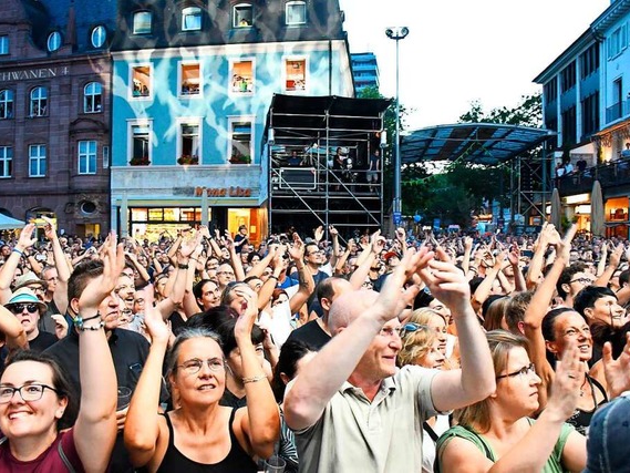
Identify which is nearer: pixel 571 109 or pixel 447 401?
pixel 447 401

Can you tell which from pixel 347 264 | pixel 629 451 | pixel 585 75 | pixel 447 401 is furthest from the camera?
pixel 585 75

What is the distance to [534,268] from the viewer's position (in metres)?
6.53

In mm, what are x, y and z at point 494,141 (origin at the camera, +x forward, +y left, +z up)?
(23859, -6579, 3494)

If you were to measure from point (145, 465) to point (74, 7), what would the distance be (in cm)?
3617

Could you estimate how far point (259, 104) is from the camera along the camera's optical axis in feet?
102

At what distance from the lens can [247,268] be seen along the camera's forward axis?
967 cm

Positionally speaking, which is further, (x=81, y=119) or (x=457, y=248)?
(x=81, y=119)

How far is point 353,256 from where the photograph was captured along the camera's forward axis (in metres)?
11.5

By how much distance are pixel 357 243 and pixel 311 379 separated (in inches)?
515

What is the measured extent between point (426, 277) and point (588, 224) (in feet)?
108

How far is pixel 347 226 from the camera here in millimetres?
18810

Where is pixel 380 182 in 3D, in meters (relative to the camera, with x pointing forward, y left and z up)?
(18.38, -1.85, 1.54)

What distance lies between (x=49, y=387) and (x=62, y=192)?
1242 inches

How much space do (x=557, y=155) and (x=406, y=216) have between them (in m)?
15.1

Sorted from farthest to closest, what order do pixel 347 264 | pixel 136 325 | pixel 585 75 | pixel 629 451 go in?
1. pixel 585 75
2. pixel 347 264
3. pixel 136 325
4. pixel 629 451

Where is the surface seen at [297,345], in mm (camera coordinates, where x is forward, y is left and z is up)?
(3590, 99, -604)

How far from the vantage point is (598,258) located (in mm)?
12111

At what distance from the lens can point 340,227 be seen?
19.2 meters

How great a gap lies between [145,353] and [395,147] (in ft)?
60.8

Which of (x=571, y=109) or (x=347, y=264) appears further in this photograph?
(x=571, y=109)

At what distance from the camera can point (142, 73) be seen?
31.9 metres

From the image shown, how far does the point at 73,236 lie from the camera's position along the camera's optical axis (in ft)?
99.9
